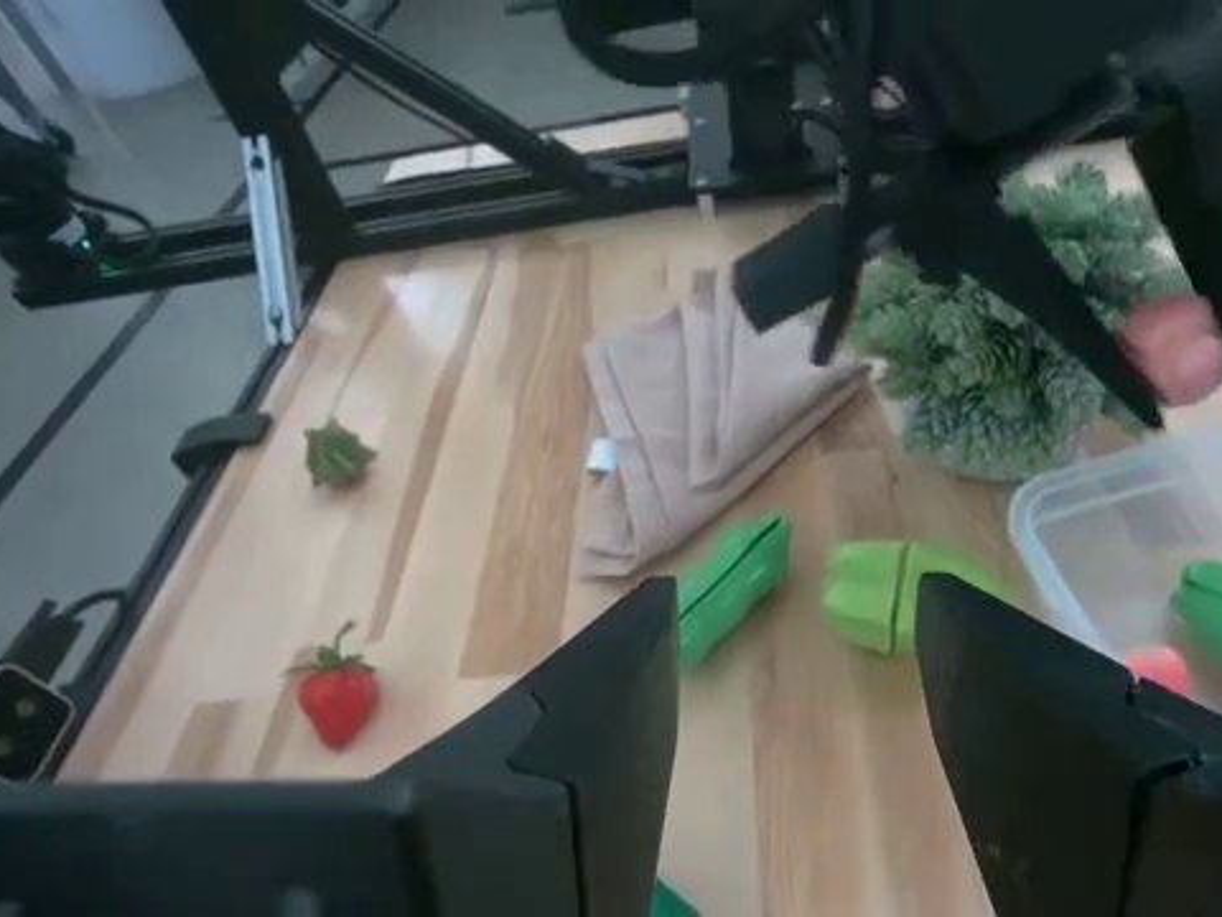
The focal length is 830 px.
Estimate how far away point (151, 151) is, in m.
3.26
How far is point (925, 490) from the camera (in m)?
0.41
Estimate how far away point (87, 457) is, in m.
1.97
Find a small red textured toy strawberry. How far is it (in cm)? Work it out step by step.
Pixel: (337, 676)
Edges: (319, 649), (357, 735)
Apparent size = √((357 - 319)² + (735 - 649)²) = 94 px
Real size ≈ 4.1 cm
Depth = focal length · real size / apparent size = 830 · 4.1 / 94 = 36.2 cm
